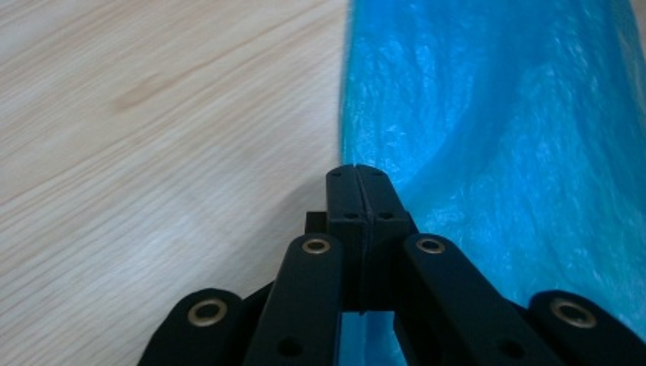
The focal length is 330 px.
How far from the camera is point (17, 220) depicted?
4.28 inches

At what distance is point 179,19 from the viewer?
0.14 metres

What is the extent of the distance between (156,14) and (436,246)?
143mm

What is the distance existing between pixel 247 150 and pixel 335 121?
3.4 centimetres

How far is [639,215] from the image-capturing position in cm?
11.3

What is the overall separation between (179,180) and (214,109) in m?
0.03

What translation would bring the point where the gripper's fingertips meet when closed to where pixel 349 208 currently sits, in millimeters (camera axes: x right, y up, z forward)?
(-3, 1, -32)

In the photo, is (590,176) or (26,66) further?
(26,66)

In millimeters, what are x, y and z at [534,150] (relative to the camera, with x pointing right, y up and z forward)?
(69, 11, 108)

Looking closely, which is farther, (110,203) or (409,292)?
(110,203)

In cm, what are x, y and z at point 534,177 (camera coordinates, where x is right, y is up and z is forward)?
(6.7, 0.2, 10.4)

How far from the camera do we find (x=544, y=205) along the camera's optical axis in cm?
10.1

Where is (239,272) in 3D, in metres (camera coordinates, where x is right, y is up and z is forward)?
(-0.027, -0.028, 0.106)

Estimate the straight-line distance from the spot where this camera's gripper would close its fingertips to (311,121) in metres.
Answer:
0.04

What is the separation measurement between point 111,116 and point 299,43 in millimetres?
77

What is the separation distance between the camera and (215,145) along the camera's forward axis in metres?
0.12

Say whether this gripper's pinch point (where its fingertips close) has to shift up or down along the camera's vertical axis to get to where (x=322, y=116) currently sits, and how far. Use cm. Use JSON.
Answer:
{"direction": "up", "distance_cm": 3.2}

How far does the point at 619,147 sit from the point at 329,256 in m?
0.11

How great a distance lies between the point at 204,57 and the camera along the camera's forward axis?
0.432 ft

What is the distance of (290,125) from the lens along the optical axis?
0.404 ft

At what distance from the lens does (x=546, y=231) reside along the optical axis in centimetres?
9.9

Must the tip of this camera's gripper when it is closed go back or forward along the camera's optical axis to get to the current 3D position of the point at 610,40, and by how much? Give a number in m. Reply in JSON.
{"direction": "forward", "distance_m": 0.026}

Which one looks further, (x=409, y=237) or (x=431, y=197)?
(x=431, y=197)

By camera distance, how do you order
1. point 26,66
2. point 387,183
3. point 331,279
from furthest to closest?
point 26,66
point 387,183
point 331,279

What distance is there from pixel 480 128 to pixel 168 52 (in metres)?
0.12

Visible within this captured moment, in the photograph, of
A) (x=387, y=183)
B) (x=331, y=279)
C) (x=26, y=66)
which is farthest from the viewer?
(x=26, y=66)

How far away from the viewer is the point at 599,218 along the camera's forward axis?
0.10m
